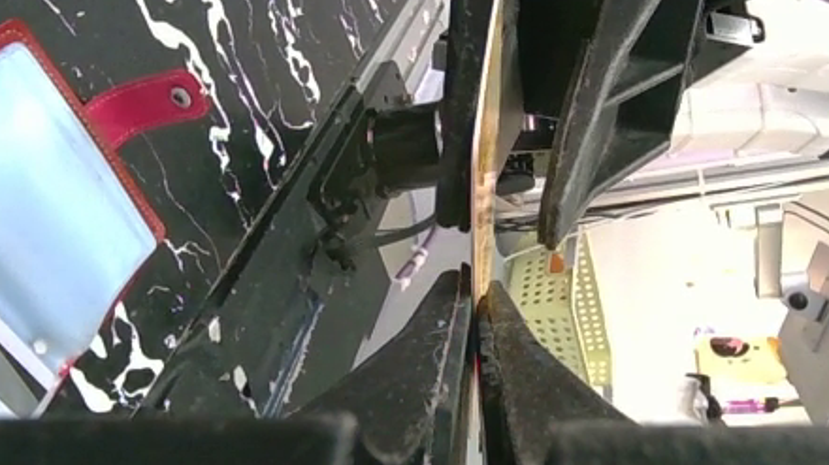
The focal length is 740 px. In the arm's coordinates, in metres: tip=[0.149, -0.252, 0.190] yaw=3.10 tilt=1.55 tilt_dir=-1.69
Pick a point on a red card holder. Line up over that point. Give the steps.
Red card holder: at (19, 202)
Spot straight below the gripper: left of the picture
Gap right in the picture ≈ 0.021 m
Gap up in the picture ≈ 0.070 m
Picture right, in the arm's axes = (cos(yaw), sin(yaw)) = (cos(3.10), sin(3.10)) = (-0.999, 0.042)
Picture up, in the arm's axes = (-sin(yaw), cos(yaw)) = (-0.042, -0.999)
Move = gap right × picture right + gap up × picture up = 0.021 × (-0.999, 0.042) + 0.070 × (-0.042, -0.999) = (-0.024, -0.069) m
Goal = tip + move = (0.149, -0.252) + (-0.024, -0.069) = (0.125, -0.321) m
Length of the move = √((-0.024)² + (-0.069)²) = 0.073 m
Already lined up (within 0.02 m)? 0.073 ≥ 0.02, so no
